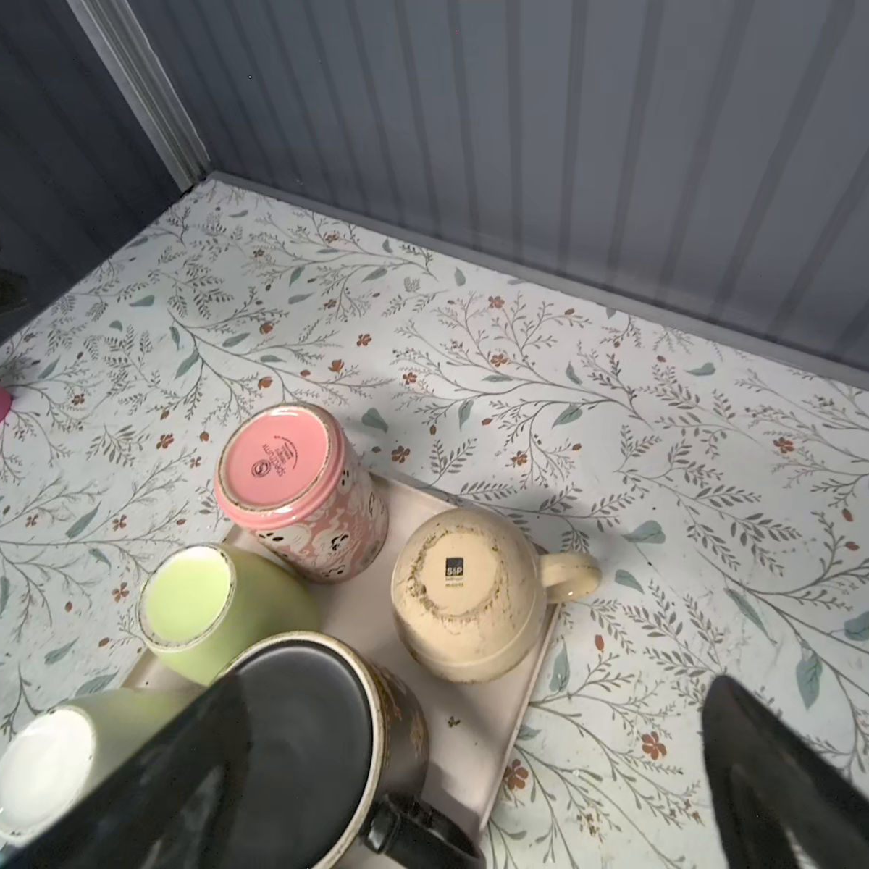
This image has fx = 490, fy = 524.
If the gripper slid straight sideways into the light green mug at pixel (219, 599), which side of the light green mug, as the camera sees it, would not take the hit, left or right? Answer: left
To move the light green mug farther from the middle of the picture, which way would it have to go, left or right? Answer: left
